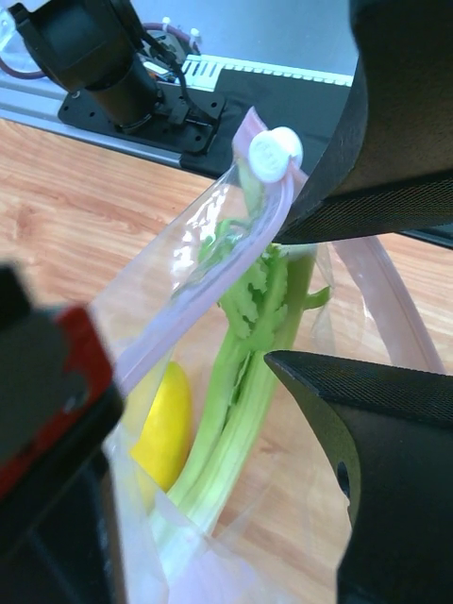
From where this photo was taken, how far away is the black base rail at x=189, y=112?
14.9 in

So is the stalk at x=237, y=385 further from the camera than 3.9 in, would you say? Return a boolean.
True

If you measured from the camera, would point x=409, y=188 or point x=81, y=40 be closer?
Point x=409, y=188

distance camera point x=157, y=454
10.2 in

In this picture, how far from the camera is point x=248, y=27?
15.5 in

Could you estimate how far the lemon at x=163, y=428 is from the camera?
10.5 in

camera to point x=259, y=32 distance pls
15.3 in

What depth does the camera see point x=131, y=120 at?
14.9 in

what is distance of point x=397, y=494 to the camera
1.9 in

